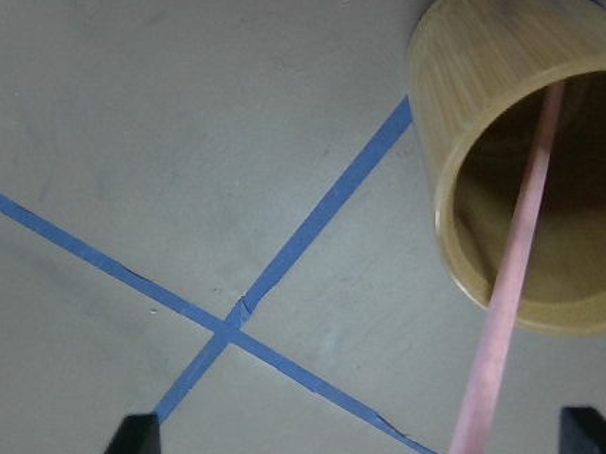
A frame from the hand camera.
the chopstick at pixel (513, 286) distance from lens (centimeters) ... 18.3
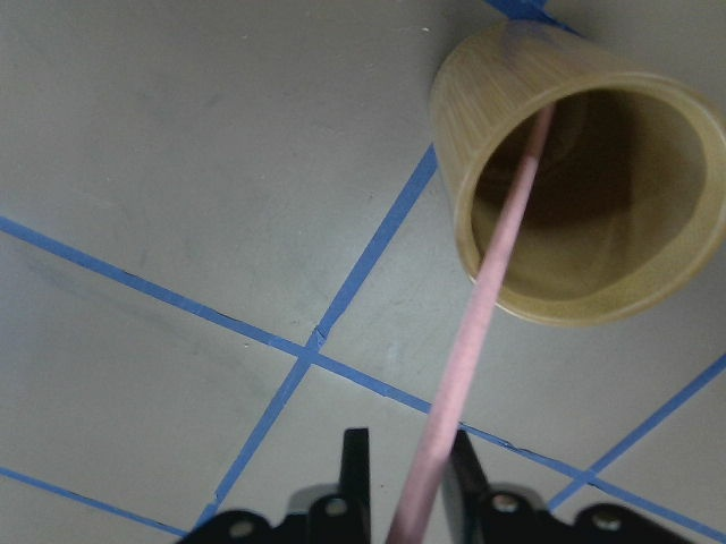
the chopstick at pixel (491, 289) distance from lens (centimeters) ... 16.4
